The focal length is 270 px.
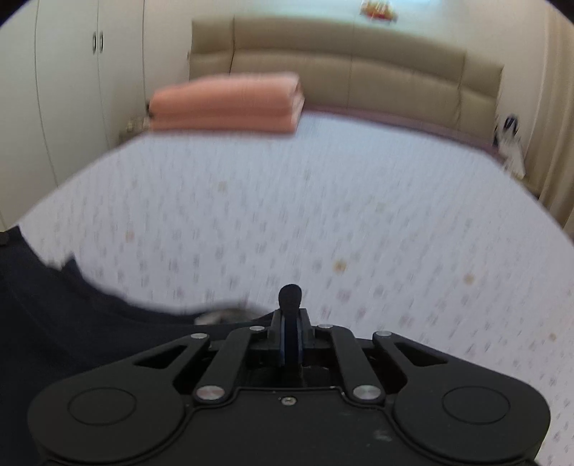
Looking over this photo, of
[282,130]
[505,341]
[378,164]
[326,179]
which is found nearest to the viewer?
[505,341]

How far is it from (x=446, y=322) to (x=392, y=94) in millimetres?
1335

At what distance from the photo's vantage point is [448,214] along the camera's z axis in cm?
53.7

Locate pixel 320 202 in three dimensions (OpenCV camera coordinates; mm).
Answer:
(62, -105, 524)

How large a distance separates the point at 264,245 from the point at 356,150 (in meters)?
0.59

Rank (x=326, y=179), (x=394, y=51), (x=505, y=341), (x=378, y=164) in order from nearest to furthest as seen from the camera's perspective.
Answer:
(x=505, y=341)
(x=326, y=179)
(x=378, y=164)
(x=394, y=51)

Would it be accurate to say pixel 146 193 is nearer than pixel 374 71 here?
Yes

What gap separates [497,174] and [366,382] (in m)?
1.32

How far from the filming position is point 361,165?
2.312 ft

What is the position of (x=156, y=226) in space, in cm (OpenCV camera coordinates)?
(-23.8, -5.1, 43.2)

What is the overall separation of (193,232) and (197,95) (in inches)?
29.25

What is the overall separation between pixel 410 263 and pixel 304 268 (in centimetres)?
17.2

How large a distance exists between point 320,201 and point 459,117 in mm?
1305

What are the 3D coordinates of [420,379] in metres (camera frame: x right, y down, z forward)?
(0.036, 0.034, 0.061)

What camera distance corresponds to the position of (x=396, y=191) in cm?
59.3

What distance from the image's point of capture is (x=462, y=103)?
111.4cm

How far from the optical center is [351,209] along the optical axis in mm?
511

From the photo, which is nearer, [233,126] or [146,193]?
[146,193]

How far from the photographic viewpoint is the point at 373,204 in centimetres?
53.3

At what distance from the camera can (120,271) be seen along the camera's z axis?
0.34 metres

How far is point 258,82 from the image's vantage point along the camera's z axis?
0.87 m

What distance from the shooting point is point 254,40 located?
112.6 cm

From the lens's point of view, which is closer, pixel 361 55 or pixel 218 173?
pixel 218 173
